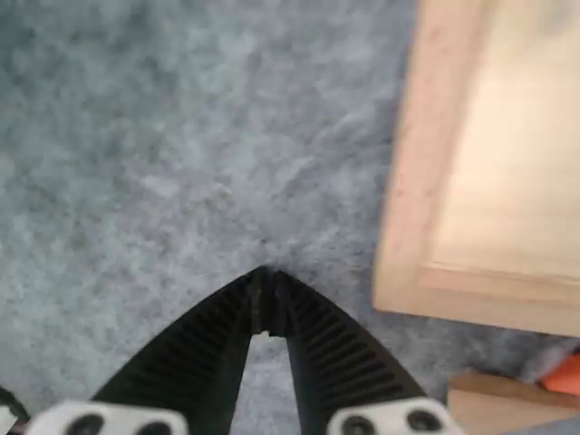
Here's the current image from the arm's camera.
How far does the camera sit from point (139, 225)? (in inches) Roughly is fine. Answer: 5 inches
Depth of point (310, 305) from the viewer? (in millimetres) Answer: 109 millimetres
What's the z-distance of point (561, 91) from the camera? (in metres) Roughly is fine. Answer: 0.08 metres
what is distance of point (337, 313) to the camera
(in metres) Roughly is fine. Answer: 0.10 metres
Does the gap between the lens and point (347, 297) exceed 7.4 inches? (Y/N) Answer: N
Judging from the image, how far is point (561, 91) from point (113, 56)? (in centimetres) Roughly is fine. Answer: 9 centimetres
